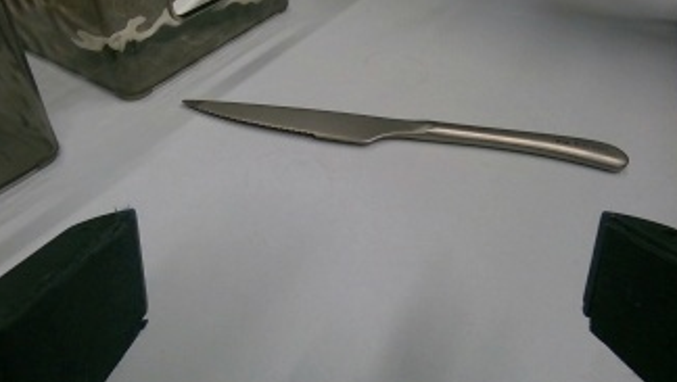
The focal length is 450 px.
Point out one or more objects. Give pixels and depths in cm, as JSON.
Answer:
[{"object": "knife", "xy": [404, 132], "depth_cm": 23.5}]

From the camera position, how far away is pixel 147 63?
22.5cm

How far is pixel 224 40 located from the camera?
274 millimetres

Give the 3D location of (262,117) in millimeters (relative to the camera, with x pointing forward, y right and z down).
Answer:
(229, -39, -37)

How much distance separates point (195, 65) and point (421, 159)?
140mm

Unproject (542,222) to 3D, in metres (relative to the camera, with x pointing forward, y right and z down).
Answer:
(0.209, 0.093, 0.014)

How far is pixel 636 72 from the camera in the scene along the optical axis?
0.321 meters

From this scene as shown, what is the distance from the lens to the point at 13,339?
0.055m

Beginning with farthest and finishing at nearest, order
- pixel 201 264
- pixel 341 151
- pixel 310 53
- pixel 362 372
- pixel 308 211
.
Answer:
pixel 310 53, pixel 341 151, pixel 308 211, pixel 201 264, pixel 362 372

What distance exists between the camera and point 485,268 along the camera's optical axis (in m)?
0.188

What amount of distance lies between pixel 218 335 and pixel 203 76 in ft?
0.514

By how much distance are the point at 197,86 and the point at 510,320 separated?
193 mm

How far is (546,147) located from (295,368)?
171 millimetres

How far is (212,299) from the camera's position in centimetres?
16.1

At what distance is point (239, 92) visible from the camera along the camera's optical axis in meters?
0.248

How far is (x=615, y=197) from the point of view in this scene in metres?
0.228

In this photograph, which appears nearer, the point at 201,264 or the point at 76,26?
the point at 201,264

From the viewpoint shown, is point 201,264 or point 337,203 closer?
point 201,264
